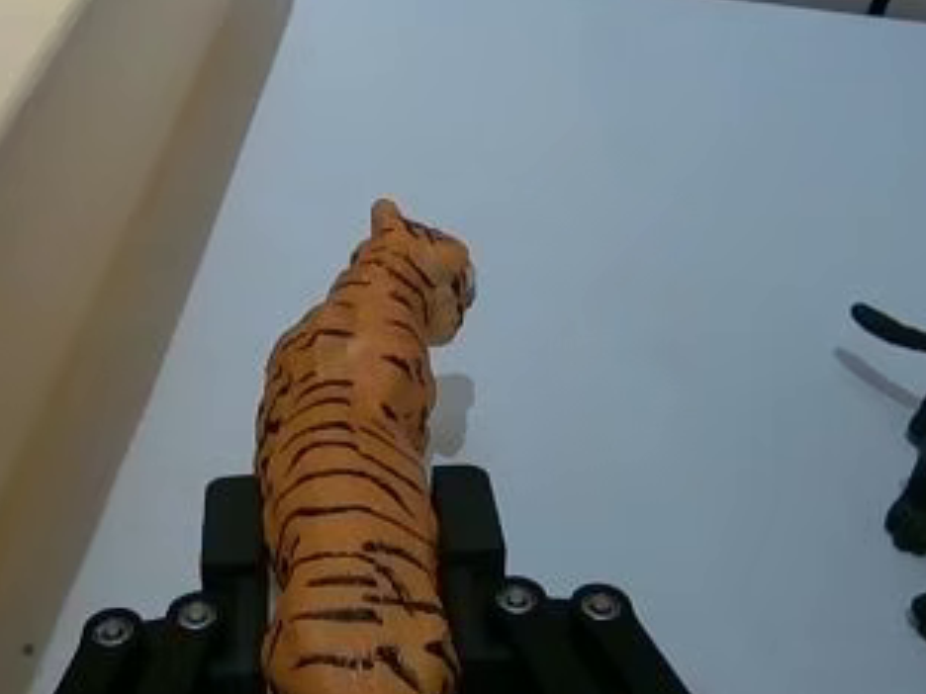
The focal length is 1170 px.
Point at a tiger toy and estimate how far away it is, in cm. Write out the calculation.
Position in the image: (354, 499)
Opposite edges: (256, 472), (428, 479)
Size in the image = √((428 - 256)² + (479 - 472)²) = 172 px
True size ≈ 2.4 cm
Depth = focal length · true size / size in the image = 1170 · 2.4 / 172 = 16.3 cm
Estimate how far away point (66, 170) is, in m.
0.183
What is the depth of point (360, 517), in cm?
15.4
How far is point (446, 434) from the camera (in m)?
0.216
